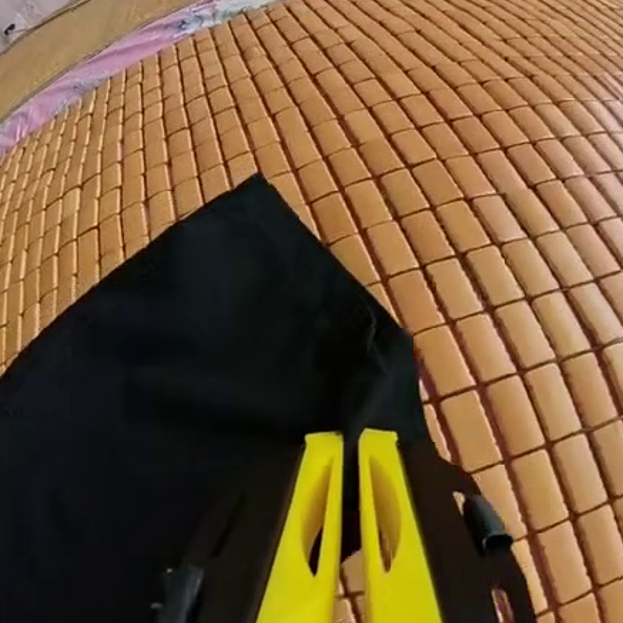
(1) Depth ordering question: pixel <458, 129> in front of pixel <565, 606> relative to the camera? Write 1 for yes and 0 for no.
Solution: 0
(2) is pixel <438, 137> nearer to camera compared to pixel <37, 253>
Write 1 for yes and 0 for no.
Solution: 1
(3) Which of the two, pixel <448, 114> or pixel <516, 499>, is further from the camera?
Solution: Pixel <448, 114>
